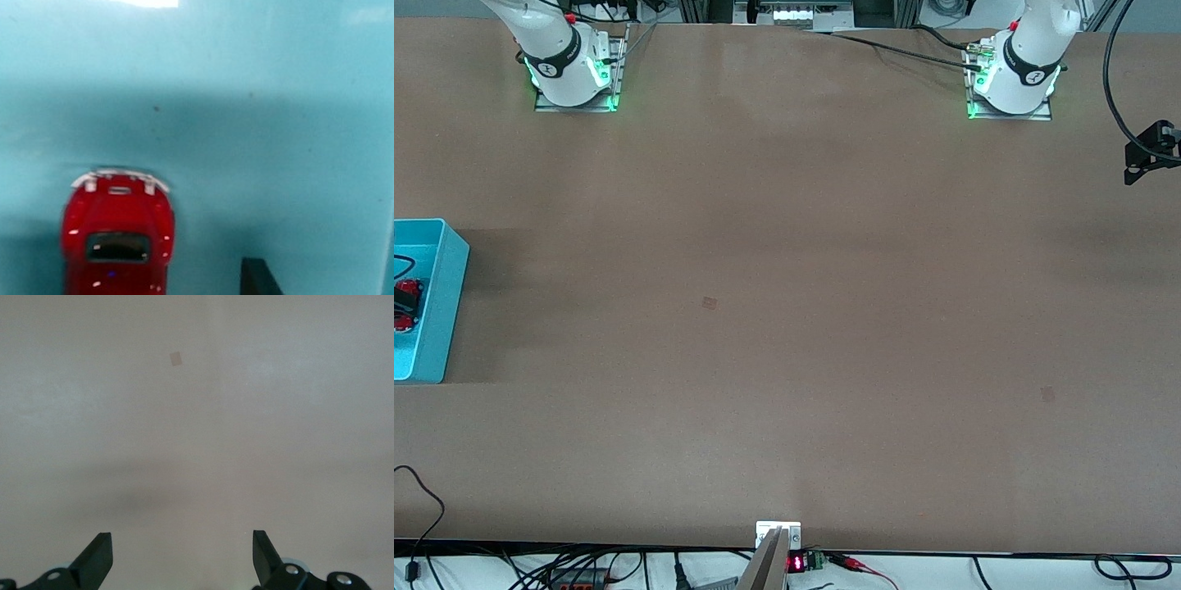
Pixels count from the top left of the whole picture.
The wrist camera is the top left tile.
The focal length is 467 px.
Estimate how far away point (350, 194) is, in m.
0.208
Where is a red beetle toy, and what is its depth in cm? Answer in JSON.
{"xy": [114, 292], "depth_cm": 17.4}
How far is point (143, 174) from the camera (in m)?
0.203
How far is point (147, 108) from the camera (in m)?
0.200
